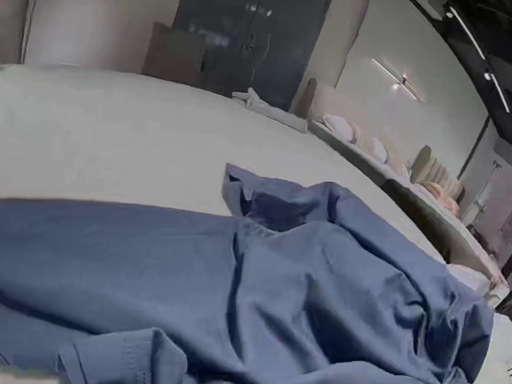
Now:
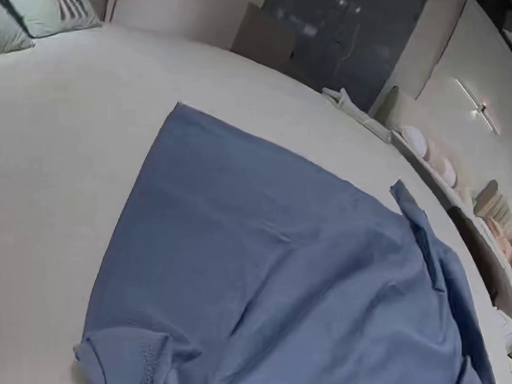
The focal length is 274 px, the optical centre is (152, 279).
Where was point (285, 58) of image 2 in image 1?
[196, 71]
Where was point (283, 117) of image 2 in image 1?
[167, 127]
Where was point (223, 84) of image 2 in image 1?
[104, 107]
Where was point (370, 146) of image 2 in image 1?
[281, 138]
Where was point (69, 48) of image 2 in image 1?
out of view
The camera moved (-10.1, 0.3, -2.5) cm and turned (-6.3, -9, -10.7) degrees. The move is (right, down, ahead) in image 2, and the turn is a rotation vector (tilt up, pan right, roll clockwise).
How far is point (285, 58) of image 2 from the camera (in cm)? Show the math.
Match in image 1: (196, 71)
Lens distortion: too large to triangulate
Estimated depth ≈ 126.4 cm
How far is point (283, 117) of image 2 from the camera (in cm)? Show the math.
Match in image 1: (167, 127)
Lens distortion: too large to triangulate
Estimated depth ≈ 42.4 cm
